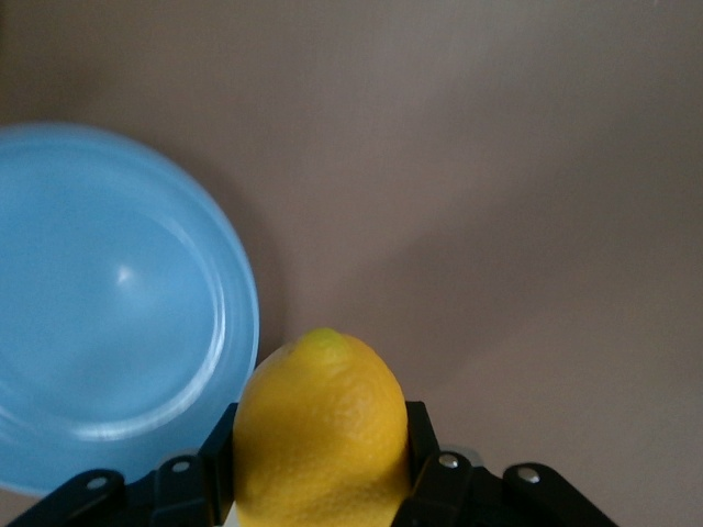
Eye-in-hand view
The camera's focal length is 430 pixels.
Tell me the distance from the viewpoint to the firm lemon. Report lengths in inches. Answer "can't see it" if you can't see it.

4.4 in

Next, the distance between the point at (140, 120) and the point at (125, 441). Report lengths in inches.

7.0 in

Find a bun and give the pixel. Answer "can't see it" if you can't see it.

can't see it

